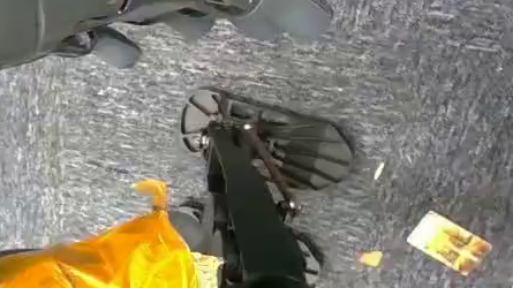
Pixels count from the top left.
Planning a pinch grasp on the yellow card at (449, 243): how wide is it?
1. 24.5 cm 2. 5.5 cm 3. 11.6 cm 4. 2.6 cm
2. 5.5 cm
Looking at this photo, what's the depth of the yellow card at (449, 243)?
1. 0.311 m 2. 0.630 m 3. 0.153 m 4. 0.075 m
2. 0.630 m
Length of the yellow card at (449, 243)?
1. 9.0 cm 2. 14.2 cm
1. 9.0 cm
